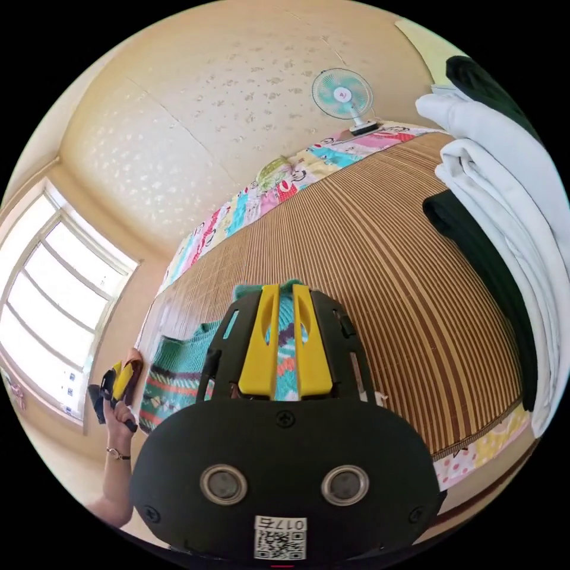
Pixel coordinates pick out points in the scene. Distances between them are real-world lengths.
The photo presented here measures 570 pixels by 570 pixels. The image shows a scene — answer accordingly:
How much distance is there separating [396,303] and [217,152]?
1.593 meters

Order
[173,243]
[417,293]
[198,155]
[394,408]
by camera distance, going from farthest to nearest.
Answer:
1. [173,243]
2. [198,155]
3. [417,293]
4. [394,408]

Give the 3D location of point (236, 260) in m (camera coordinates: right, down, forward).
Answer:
(-0.184, -0.111, 0.590)

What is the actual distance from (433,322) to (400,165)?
0.511 meters

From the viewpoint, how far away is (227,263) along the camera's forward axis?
2.031 ft

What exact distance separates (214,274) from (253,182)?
1036mm

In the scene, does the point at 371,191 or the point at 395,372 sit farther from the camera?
the point at 371,191

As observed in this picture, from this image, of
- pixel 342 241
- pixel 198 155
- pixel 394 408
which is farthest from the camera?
pixel 198 155

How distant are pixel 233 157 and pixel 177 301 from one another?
1204 millimetres

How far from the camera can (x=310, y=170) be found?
2.380 ft

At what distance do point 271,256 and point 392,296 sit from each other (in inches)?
13.18

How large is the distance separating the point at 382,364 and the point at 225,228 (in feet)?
3.284

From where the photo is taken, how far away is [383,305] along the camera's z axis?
0.744ft

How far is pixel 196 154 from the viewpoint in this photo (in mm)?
1010

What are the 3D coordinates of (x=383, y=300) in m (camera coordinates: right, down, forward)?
(0.148, 0.014, 0.231)

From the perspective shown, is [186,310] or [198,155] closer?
[186,310]

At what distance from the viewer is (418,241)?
240 mm

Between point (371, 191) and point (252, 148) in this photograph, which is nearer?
point (371, 191)

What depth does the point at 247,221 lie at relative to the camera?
0.789m

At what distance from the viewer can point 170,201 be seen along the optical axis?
4.276ft

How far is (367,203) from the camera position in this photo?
0.366 meters

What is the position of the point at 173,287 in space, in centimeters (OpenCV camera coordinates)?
(-73.2, -2.8, 94.1)

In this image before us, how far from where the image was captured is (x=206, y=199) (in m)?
1.352
